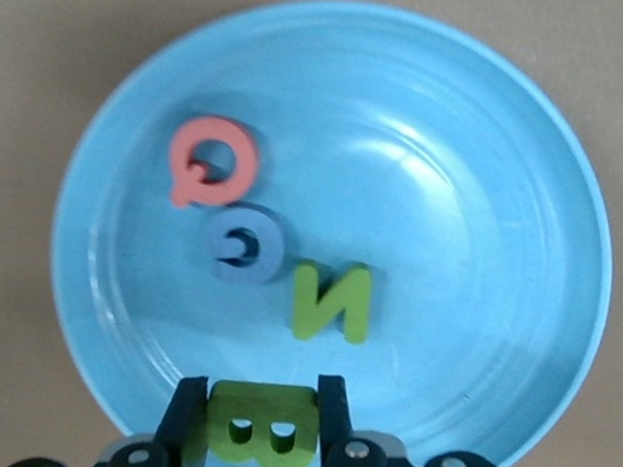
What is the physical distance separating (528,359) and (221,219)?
12.6 centimetres

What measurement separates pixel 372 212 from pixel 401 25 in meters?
0.069

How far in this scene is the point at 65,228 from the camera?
19.8cm

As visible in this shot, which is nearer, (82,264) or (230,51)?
(230,51)

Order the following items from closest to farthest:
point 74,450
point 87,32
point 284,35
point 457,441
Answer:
1. point 284,35
2. point 87,32
3. point 457,441
4. point 74,450

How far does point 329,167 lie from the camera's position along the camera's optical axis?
20.5 centimetres

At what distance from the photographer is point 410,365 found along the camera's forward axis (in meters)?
0.225

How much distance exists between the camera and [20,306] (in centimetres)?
23.3

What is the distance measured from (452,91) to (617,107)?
0.211 feet

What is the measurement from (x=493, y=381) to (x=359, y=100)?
11.8 centimetres

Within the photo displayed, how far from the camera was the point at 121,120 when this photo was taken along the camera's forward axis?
188 millimetres

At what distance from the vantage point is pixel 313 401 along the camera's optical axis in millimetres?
148

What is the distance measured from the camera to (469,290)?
0.707 feet

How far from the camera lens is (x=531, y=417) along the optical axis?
212mm

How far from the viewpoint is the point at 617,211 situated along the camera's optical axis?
0.211 metres

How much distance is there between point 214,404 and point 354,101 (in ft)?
0.362

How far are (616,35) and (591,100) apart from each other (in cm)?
2.3

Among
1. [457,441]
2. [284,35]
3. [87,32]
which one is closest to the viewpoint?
[284,35]

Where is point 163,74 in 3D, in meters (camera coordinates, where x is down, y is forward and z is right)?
(-0.053, 0.183, -0.049)

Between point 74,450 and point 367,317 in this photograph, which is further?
point 74,450

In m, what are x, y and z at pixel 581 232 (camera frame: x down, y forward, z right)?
(0.000, 0.193, 0.093)

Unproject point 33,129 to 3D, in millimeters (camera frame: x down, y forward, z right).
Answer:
(-41, 211, -108)
